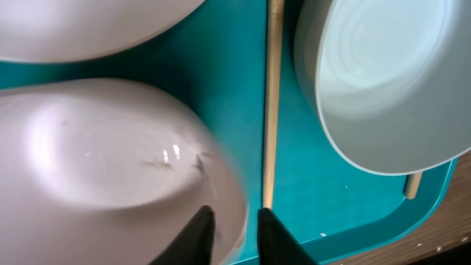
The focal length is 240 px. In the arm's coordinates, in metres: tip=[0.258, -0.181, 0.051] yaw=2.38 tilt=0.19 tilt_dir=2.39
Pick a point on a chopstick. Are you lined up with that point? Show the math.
Chopstick: at (272, 36)
Spot straight below the gripper: (219, 156)
Error right in the picture ≈ 0.029 m
Error up in the picture ≈ 0.064 m
Picture right, in the arm's axes = (cos(yaw), sin(yaw)) = (cos(2.38), sin(2.38)) = (-0.724, 0.690)
Picture up, in the arm's axes = (-sin(yaw), cos(yaw)) = (-0.690, -0.724)
Move = error right × picture right + error up × picture up = 0.029 × (-0.724, 0.690) + 0.064 × (-0.690, -0.724) = (-0.065, -0.026) m
Goal = tip + move = (0.258, -0.181) + (-0.065, -0.026) = (0.193, -0.207) m
Length of the move = √((-0.065)² + (-0.026)²) = 0.070 m
Lined up (within 0.02 m)? 0.070 ≥ 0.02, so no
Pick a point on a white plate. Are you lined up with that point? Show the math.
White plate: at (113, 165)
Spot straight below the gripper: (219, 156)
Error right in the picture ≈ -0.058 m
Error up in the picture ≈ -0.003 m
Picture right, in the arm's axes = (cos(yaw), sin(yaw)) = (cos(2.38), sin(2.38)) = (-0.724, 0.690)
Picture up, in the arm's axes = (-sin(yaw), cos(yaw)) = (-0.690, -0.724)
Move = error right × picture right + error up × picture up = -0.058 × (-0.724, 0.690) + (-0.003) × (-0.690, -0.724) = (0.044, -0.038) m
Goal = tip + move = (0.258, -0.181) + (0.044, -0.038) = (0.302, -0.219) m
Length of the move = √(0.044² + (-0.038)²) = 0.058 m
Lined up (within 0.02 m)? 0.058 ≥ 0.02, so no
